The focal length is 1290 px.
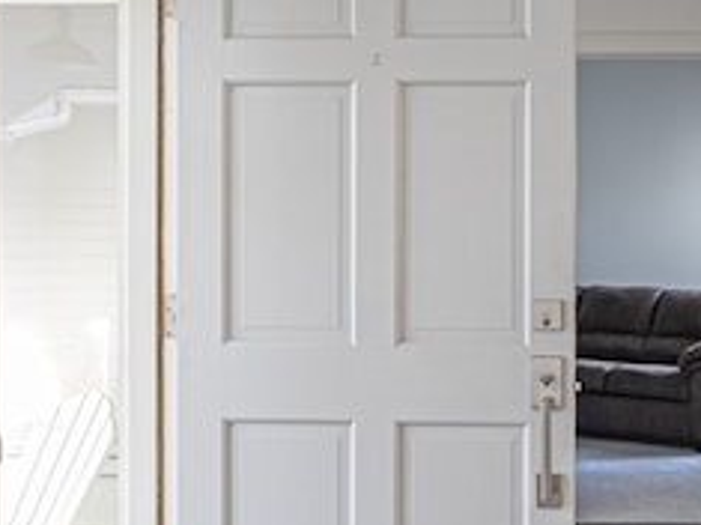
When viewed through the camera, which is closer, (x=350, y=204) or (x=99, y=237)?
(x=350, y=204)

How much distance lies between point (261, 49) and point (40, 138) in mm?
1242

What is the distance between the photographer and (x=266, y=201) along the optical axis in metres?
2.96

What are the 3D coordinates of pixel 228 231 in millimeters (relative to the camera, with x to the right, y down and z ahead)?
(-268, -71, 2968)

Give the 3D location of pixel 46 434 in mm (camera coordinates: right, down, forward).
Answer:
(-831, 475, 3754)

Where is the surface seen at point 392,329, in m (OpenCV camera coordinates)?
(0.10, 0.15, 2.90)

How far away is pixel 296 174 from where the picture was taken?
9.66 feet

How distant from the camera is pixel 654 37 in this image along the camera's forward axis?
202 inches

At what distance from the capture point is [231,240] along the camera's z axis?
2.97 m

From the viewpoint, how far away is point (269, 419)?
2960 millimetres

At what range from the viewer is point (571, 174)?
280 centimetres

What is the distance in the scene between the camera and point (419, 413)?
114 inches

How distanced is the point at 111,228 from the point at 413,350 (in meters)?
1.36

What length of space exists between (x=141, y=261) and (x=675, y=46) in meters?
2.85

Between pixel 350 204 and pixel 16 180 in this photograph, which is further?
pixel 16 180

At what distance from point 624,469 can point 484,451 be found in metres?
4.06

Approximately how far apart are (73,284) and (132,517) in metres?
1.06

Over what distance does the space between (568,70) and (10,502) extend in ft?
6.80

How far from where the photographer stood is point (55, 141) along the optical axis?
13.0 feet

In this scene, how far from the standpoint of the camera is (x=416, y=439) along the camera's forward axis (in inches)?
115

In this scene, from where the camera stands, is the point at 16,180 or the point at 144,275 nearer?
the point at 144,275
